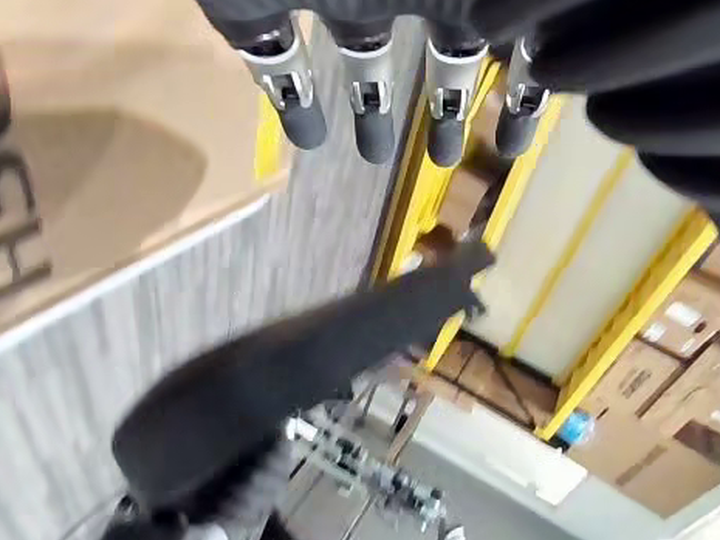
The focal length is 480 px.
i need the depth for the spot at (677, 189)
About 6.4 cm
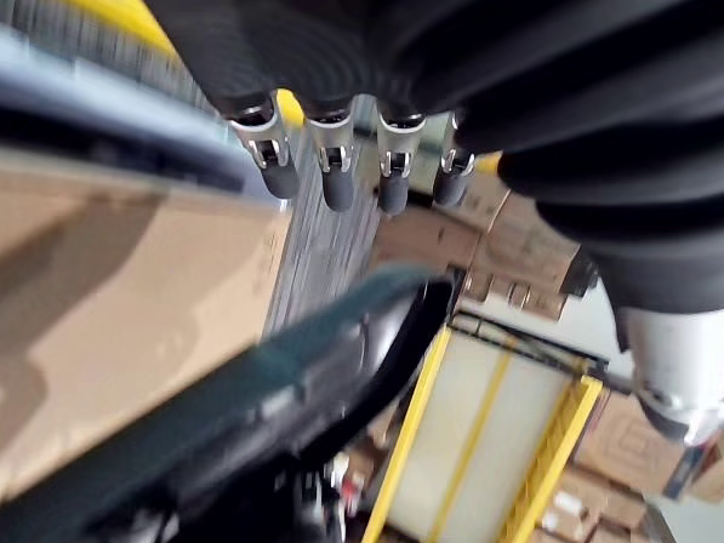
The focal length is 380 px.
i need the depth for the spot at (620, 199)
About 6.2 cm
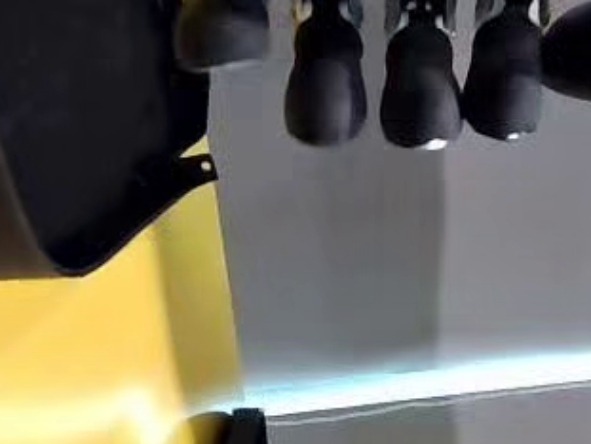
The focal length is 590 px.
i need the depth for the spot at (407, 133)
About 10.7 cm
